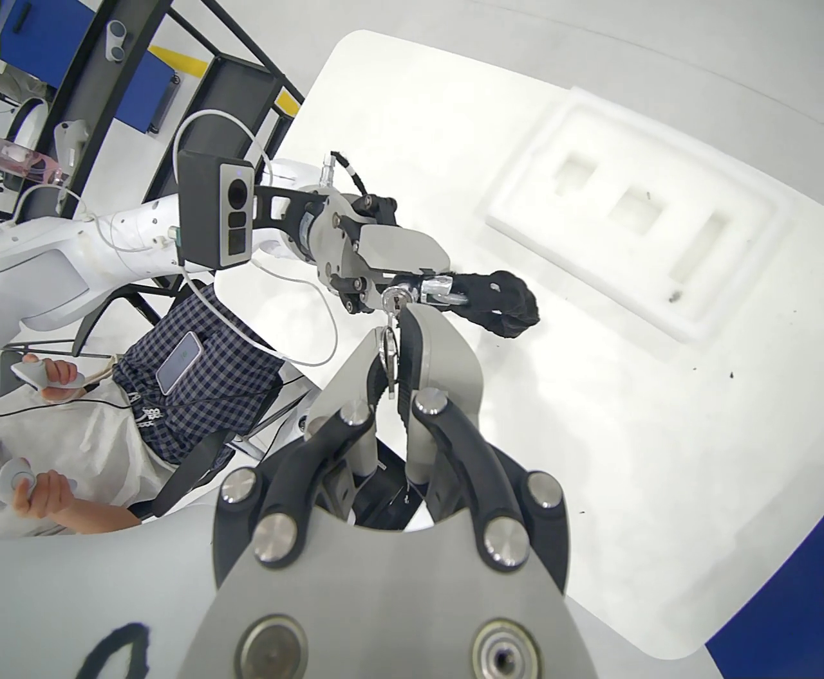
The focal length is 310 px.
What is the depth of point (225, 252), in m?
0.200
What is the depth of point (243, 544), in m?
0.061
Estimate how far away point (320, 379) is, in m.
0.552
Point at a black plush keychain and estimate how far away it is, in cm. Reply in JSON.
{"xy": [502, 303], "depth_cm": 19.3}
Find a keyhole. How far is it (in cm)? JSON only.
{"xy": [393, 298], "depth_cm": 19.5}
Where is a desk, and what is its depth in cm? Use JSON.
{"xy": [644, 464], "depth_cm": 38.4}
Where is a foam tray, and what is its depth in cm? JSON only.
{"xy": [514, 222], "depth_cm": 41.5}
